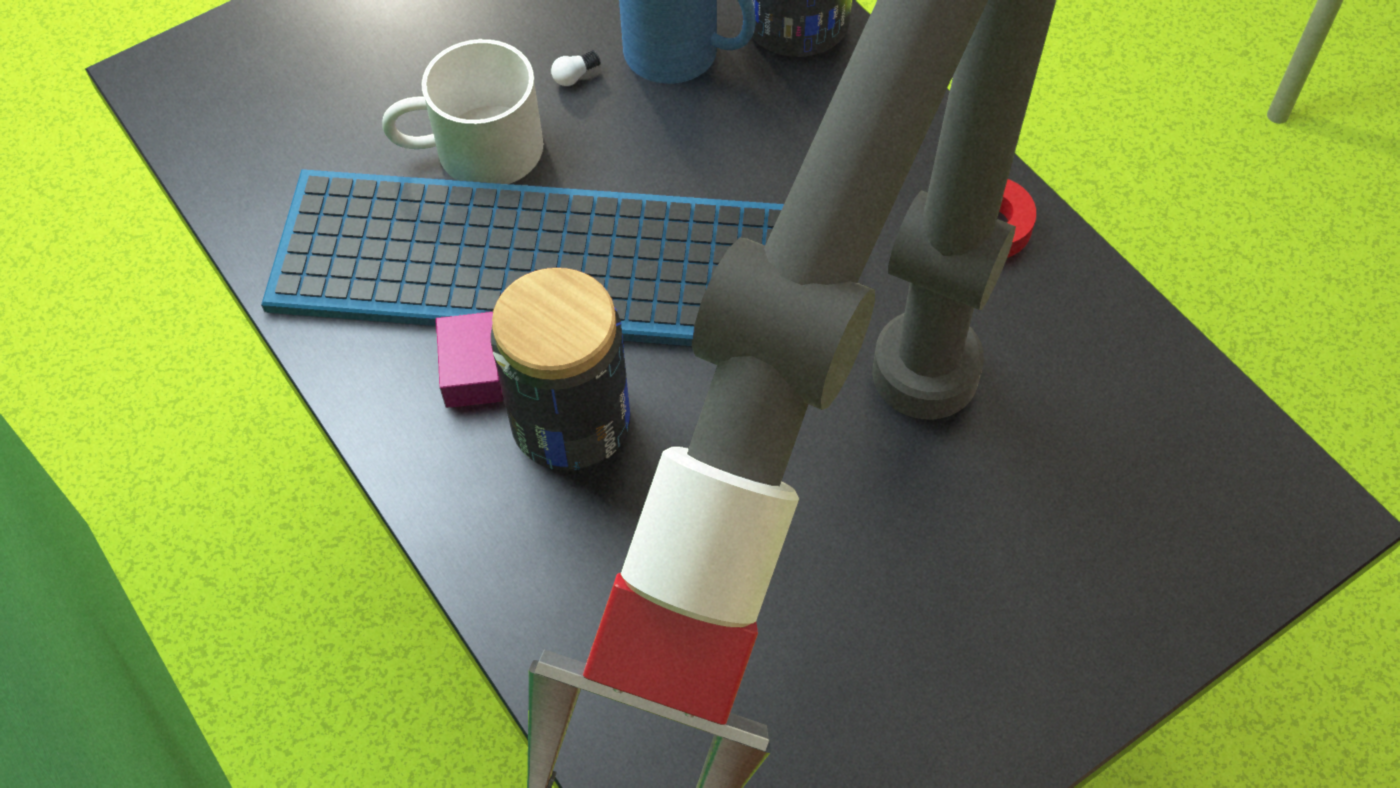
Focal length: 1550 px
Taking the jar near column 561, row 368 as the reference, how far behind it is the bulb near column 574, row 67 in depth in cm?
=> ~28.4 cm.
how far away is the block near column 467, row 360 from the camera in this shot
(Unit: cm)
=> ~110.8 cm.
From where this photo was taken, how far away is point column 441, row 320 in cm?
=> ~112.6 cm.
